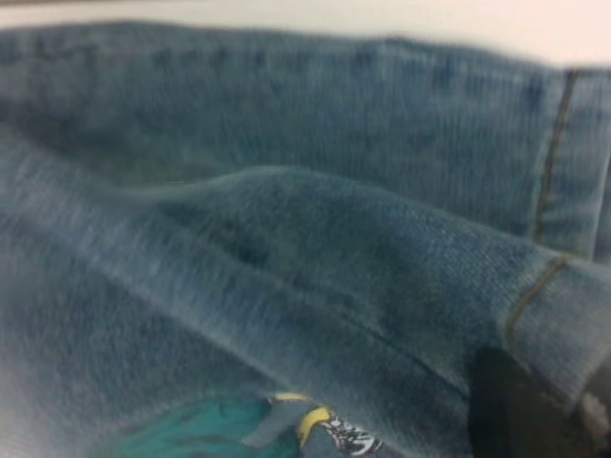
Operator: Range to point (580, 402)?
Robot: It's 11.2 cm away.
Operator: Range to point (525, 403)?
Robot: It's 10.0 cm away.
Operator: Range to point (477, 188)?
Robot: It's 21.5 cm away.
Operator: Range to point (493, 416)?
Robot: It's 10.5 cm away.
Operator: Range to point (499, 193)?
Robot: It's 21.3 cm away.
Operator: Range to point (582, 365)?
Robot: It's 11.5 cm away.
